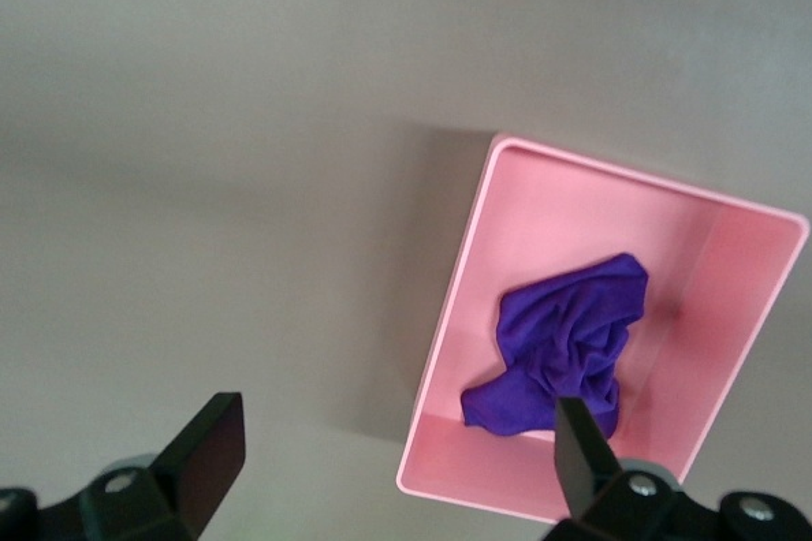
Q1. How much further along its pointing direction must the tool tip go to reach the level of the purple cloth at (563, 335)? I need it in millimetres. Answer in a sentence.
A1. The remaining forward travel before the fingers are even with the purple cloth at (563, 335) is 312 millimetres.

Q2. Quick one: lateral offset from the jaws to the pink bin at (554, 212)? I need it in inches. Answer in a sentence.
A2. Centering the tool tip on the pink bin at (554, 212) calls for a sideways translation of 4.6 inches to the right.

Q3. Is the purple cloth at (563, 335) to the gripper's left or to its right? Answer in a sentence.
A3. Relative to the gripper, the purple cloth at (563, 335) is on the right.

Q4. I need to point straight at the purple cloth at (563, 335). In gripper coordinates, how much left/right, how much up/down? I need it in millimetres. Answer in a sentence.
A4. Move the gripper 127 millimetres to the right and 87 millimetres down.

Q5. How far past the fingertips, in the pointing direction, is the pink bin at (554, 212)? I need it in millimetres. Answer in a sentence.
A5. For the fingertips to be even with the pink bin at (554, 212), the arm must advance 326 millimetres.

